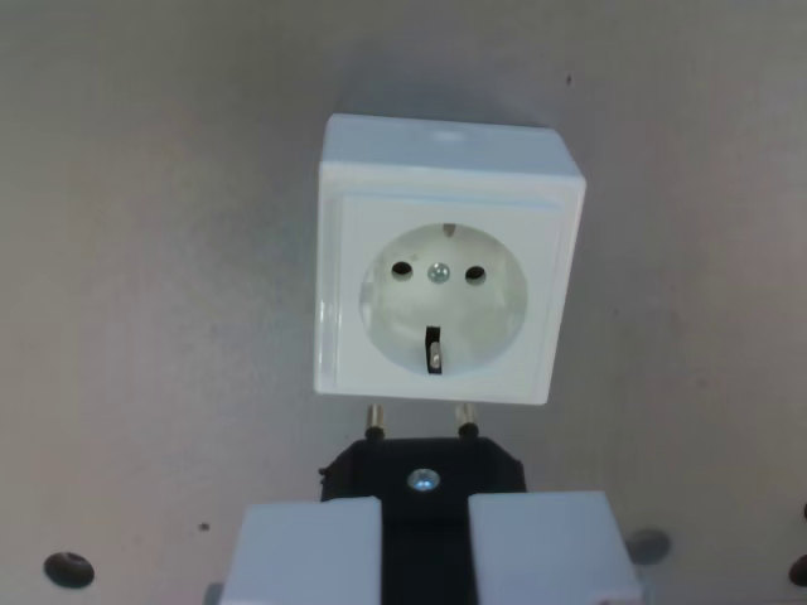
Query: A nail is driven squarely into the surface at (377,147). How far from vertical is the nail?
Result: roughly 88°
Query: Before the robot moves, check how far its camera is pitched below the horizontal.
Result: roughly 65°
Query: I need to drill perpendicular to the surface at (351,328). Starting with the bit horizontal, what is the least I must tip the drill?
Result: roughly 89°
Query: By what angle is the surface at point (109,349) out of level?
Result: roughly 0°
